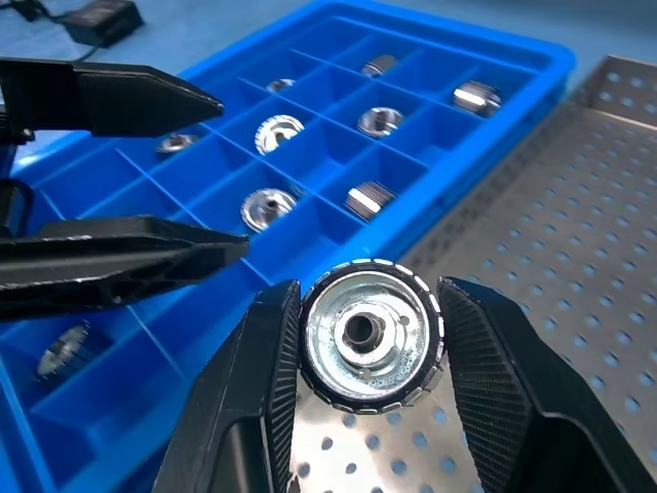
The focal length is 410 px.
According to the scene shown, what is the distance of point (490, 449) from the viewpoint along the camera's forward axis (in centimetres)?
7.2

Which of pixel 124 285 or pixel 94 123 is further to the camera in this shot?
pixel 94 123

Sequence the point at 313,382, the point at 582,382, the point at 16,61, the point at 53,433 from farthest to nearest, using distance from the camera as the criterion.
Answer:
the point at 53,433 → the point at 16,61 → the point at 313,382 → the point at 582,382

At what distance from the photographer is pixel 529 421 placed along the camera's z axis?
6.0cm

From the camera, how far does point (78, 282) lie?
3.77 inches

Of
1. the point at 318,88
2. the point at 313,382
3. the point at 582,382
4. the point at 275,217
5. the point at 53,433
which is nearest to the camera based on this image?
the point at 582,382

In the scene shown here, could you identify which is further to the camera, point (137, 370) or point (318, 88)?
point (318, 88)

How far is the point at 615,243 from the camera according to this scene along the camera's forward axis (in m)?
0.235

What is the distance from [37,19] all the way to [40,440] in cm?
70.2

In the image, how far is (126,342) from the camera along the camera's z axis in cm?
19.3

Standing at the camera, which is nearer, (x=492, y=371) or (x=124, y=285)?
(x=492, y=371)

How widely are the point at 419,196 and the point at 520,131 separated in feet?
0.358

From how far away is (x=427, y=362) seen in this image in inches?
3.65

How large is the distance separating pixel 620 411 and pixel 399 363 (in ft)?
0.496

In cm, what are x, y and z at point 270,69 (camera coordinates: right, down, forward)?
(-4.7, -16.1, 36.7)

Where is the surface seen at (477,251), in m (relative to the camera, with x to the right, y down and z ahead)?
(0.094, 0.003, 0.244)

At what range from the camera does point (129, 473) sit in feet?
0.452

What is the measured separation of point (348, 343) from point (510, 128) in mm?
203

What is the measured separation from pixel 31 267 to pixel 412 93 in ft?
0.858

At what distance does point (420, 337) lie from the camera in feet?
0.315

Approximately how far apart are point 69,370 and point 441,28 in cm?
33.7

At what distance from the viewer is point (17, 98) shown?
0.135 meters

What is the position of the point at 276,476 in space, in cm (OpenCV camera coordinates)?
(-0.7, 3.7, 6.4)
